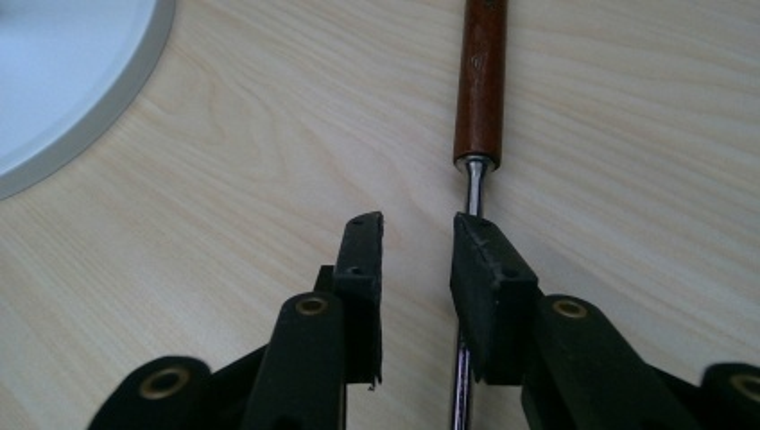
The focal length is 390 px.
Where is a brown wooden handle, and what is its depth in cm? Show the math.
Position in the image: (481, 74)
Endpoints: (459, 82), (502, 84)
Apparent span = √((502 − 459)² + (84 − 82)²) = 43 px
Actual span ≈ 1.6 cm
Depth = focal length × actual span ÷ apparent span = 390 × 1.6 ÷ 43 = 14.5 cm
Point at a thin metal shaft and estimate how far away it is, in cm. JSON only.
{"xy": [475, 163], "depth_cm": 14.0}
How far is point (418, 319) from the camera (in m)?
0.139
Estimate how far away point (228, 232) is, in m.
0.162
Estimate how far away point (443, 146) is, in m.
0.160
